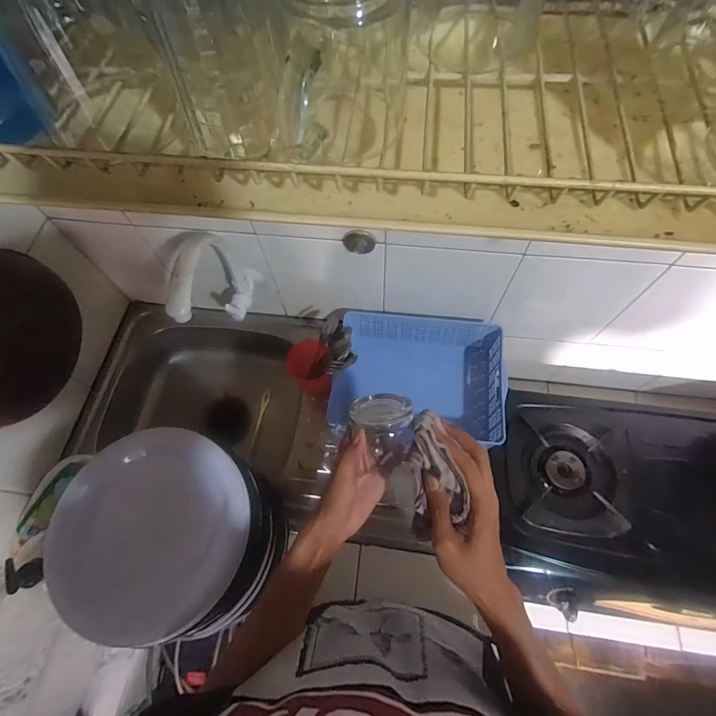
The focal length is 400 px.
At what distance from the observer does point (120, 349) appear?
811 millimetres

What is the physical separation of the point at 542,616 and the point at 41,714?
0.941 meters

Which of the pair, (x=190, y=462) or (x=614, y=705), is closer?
(x=190, y=462)

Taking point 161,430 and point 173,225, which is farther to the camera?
point 173,225

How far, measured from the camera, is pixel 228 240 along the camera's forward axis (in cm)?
59.3

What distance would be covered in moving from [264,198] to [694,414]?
3.559 feet

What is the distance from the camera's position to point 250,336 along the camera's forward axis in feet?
3.851

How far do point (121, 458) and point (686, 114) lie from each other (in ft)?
2.052

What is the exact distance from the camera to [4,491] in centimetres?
62.9

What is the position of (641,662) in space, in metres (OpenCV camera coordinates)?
(0.668, 0.714, 0.980)

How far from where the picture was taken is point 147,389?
0.862 metres

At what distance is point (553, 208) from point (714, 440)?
2.746 feet

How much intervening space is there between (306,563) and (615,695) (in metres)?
1.452

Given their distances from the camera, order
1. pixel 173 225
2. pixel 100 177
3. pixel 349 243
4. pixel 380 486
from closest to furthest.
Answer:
1. pixel 100 177
2. pixel 380 486
3. pixel 349 243
4. pixel 173 225

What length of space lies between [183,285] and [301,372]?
290 mm

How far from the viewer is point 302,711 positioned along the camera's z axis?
29.5 centimetres

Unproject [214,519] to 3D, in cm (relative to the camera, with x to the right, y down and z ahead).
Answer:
(-16.5, 18.5, 47.1)

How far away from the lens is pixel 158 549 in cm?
46.1

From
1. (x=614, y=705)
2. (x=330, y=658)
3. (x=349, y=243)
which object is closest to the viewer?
(x=330, y=658)

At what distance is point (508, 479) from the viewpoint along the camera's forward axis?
0.771 metres

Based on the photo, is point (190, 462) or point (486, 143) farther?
point (190, 462)

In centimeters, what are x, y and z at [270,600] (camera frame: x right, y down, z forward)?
(-8.8, 24.4, 41.7)

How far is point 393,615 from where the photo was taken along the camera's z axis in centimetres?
46.7
